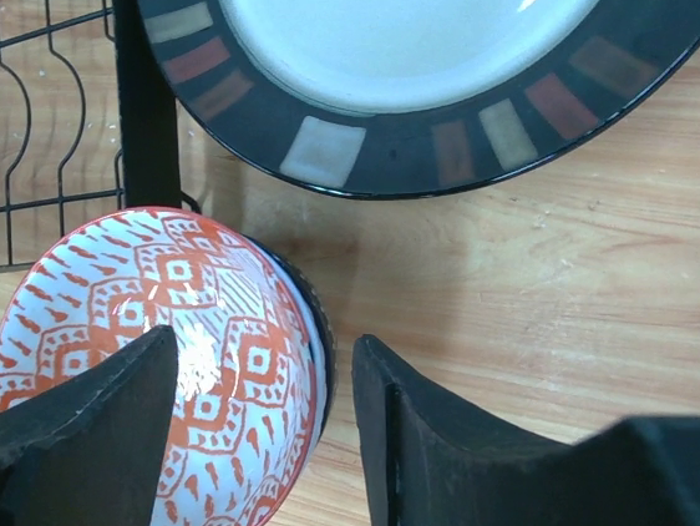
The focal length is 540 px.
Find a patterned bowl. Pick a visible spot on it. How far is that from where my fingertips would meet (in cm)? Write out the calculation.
Where the fingertips would meet: at (262, 339), depth: about 14.9 cm
Patterned bowl: at (151, 268), depth: about 18.3 cm
Ahead = object depth - fingertip depth = 18.3 - 14.9 = 3.4 cm
Right of the fingertips: about -3.9 cm
Down from the fingertips: about -2.0 cm
Straight-line distance = sqrt(ahead^2 + right^2 + down^2) = sqrt(3.4^2 + (-3.9)^2 + (-2.0)^2) = 5.5 cm
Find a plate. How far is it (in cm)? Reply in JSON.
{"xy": [386, 87], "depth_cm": 20.2}
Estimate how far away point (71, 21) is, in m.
0.273
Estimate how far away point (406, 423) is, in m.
0.082
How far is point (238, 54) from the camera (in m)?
0.218
